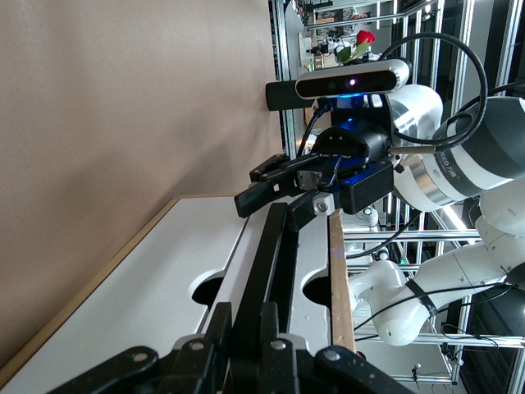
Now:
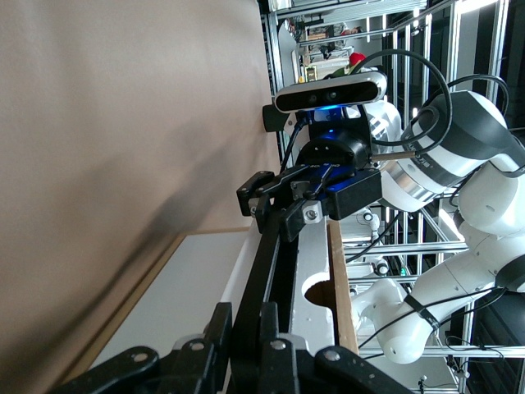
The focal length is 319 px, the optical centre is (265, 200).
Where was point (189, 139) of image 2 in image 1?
[186, 102]
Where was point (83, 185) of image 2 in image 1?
[67, 128]
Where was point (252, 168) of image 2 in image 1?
[252, 147]
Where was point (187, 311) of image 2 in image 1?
[174, 267]
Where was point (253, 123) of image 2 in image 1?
[254, 100]
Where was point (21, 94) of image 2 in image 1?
out of view
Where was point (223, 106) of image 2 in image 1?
[224, 75]
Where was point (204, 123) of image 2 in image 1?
[203, 89]
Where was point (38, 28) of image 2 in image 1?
out of view
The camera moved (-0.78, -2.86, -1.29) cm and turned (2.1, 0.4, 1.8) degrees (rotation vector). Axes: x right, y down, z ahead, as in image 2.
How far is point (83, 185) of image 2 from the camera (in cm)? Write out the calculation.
Match in image 1: (67, 128)
Lens distortion: small
Without the rotation = (67, 128) rotated by (-2.1, -0.4, -1.8) degrees = (63, 146)
Shift in y = 146 - 185 = -39 px
Pixels from centre = 146 - 200 = -54 px
Depth = (focal length * move down - pixels from centre * move ahead) / shift = (319 * (-2.86) - (-54) * (-1.29)) / (-39) = (-912.34 - 69.66) / (-39) = -982 / (-39) = 25.2 cm
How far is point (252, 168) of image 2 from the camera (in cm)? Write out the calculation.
Match in image 1: (252, 147)
Lens distortion: small
Without the rotation = (252, 147) rotated by (-2.1, -0.4, -1.8) degrees = (248, 159)
Shift in y = 159 - 168 = -9 px, too small to triangulate
Depth by eye ~ 88.9 cm
